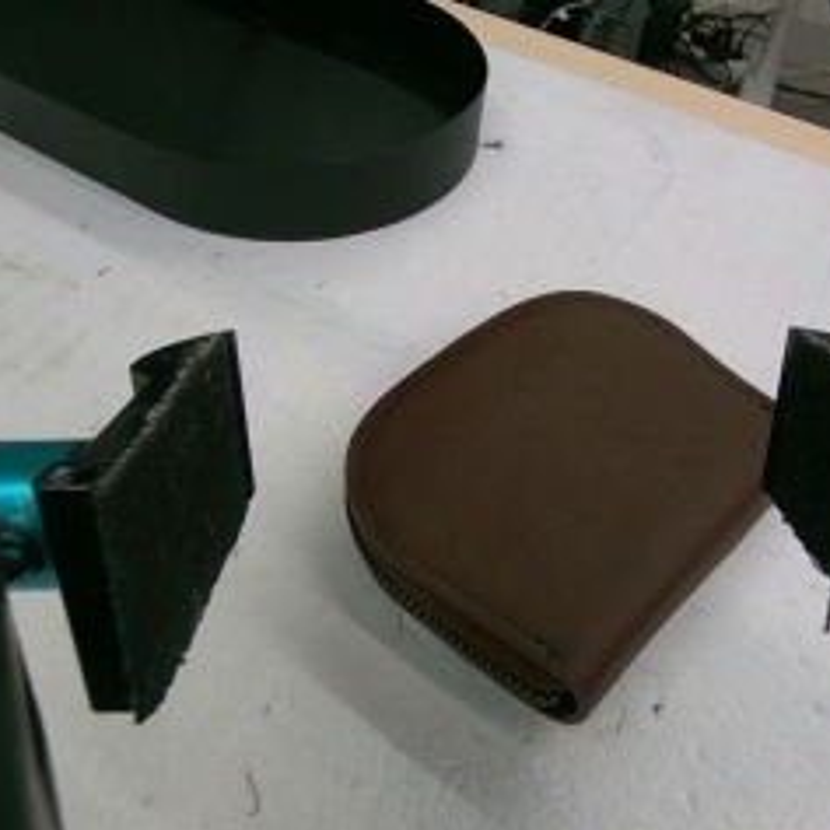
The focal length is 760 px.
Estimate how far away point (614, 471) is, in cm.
17.8
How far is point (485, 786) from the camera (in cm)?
15.7
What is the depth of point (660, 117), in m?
0.341
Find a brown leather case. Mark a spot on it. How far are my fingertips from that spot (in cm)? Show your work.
Where the fingertips would meet: pixel (507, 464), depth ≈ 11.2 cm
Brown leather case: pixel (555, 460), depth ≈ 17.9 cm
Ahead = object depth - fingertip depth = 17.9 - 11.2 = 6.7 cm
Right of the fingertips ≈ 1.6 cm
Down from the fingertips ≈ 0.3 cm
Distance = √(ahead² + right² + down²) = √(6.7² + 1.6² + 0.3²) = 6.9 cm
